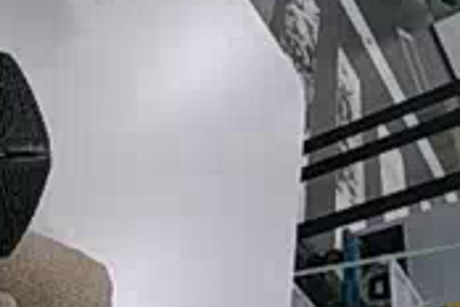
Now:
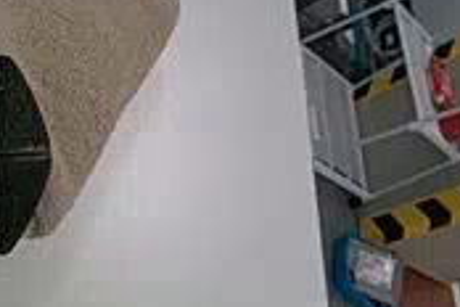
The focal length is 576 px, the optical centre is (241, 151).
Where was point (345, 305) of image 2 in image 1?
out of view
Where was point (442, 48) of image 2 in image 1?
out of view
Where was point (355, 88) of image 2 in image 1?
out of view
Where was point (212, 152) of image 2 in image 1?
out of view
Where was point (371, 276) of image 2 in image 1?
out of view
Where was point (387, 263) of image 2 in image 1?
out of view
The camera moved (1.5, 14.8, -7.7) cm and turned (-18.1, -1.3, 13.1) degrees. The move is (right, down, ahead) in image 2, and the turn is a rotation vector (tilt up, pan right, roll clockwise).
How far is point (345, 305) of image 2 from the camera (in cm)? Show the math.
Match in image 1: out of view, so can't triangulate
Depth by eye ≈ 203.1 cm
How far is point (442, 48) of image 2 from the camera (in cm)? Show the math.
Match in image 1: out of view, so can't triangulate
Depth by eye ≈ 229.8 cm
